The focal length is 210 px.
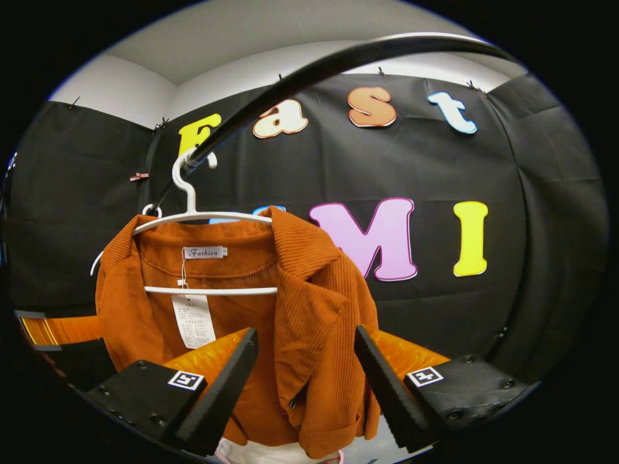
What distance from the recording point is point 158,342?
17.2 centimetres

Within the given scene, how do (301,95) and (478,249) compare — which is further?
(301,95)

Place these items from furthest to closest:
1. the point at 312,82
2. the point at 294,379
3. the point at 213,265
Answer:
the point at 213,265, the point at 294,379, the point at 312,82

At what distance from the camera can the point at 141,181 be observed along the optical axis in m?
0.779

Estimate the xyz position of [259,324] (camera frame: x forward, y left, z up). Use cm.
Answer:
(21.3, 5.8, -12.3)

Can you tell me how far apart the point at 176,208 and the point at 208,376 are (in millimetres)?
896

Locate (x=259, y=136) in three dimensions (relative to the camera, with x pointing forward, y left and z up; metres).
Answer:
(0.709, 0.192, 0.426)

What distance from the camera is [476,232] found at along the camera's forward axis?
53.1 cm

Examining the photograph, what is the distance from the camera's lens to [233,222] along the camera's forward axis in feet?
0.736

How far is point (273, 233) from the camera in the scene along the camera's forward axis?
0.217m

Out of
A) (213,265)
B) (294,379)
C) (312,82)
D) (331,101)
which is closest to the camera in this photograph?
(312,82)

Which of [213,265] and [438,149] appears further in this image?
[438,149]

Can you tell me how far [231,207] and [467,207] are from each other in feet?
2.727

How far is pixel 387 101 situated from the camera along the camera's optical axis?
0.628 m

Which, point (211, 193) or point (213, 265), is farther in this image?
point (211, 193)

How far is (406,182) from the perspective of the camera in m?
0.598

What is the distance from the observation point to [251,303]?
217 mm

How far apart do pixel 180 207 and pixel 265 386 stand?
830mm

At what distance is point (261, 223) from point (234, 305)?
114 mm

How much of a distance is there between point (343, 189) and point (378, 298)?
0.402 metres

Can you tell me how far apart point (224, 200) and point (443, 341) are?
0.998 m

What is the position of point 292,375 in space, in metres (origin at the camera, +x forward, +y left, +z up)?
(0.168, 0.017, -0.172)

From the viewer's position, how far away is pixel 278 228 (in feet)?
0.639
